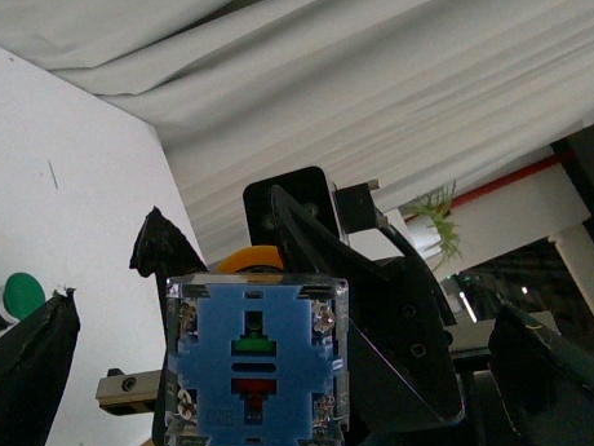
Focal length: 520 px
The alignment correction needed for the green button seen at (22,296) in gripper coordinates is 15.8 cm left and 17.9 cm down.
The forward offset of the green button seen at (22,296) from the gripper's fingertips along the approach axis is 20.2 cm.
